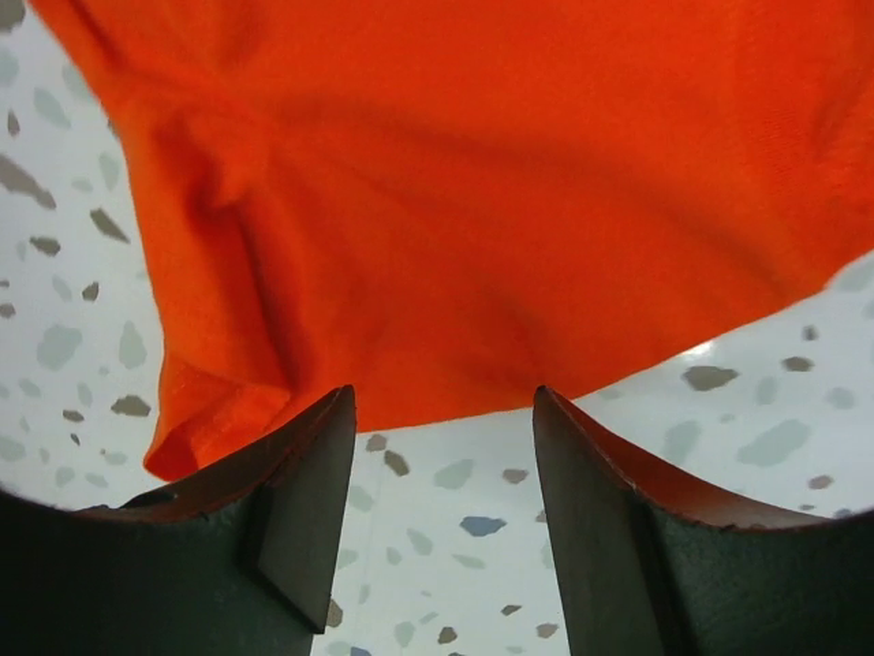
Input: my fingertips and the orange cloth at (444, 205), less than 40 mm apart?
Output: Nope
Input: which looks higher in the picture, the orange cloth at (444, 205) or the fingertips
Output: The orange cloth at (444, 205)
